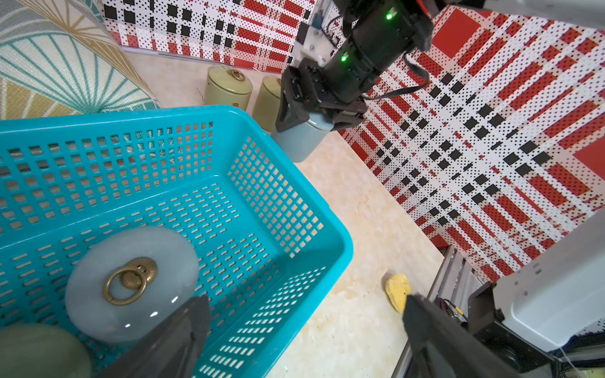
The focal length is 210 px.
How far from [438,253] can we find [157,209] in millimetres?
600

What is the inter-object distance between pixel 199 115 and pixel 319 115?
0.517 feet

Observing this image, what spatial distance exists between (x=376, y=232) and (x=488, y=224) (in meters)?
0.31

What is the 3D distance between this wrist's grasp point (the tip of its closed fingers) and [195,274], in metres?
0.12

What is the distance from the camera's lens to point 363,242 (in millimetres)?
433

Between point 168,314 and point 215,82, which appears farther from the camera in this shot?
point 215,82

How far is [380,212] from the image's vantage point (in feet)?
1.71

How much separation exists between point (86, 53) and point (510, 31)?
2.272 ft

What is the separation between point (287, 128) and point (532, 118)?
519 millimetres

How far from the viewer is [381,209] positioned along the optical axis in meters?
0.53

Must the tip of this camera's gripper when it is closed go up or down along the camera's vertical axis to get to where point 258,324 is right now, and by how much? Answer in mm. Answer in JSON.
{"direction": "down", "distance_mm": 77}

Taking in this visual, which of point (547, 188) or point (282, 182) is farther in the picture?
point (547, 188)

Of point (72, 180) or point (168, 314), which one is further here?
point (72, 180)

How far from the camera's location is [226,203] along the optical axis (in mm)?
336

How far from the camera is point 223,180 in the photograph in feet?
1.16

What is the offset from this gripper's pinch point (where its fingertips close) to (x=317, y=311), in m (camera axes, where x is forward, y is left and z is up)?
(0.209, -0.017, -0.117)

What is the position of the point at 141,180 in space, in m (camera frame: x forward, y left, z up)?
(0.262, 0.204, 0.007)

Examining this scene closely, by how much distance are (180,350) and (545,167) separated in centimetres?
66.8

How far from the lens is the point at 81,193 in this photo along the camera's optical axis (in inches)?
8.69

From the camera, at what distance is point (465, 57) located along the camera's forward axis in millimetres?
487

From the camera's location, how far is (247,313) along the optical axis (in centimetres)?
25.5

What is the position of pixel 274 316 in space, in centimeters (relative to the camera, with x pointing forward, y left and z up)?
(20.1, 2.9, -11.5)

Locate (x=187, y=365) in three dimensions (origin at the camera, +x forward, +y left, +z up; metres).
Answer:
(0.084, 0.047, -0.066)

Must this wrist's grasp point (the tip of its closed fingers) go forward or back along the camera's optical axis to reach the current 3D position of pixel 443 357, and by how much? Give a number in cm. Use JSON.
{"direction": "back", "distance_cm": 2.3}

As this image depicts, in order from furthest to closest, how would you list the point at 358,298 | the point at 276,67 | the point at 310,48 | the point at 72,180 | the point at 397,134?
the point at 276,67
the point at 397,134
the point at 358,298
the point at 310,48
the point at 72,180

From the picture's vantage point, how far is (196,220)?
296mm

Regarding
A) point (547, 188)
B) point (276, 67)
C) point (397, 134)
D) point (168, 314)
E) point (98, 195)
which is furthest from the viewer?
point (276, 67)
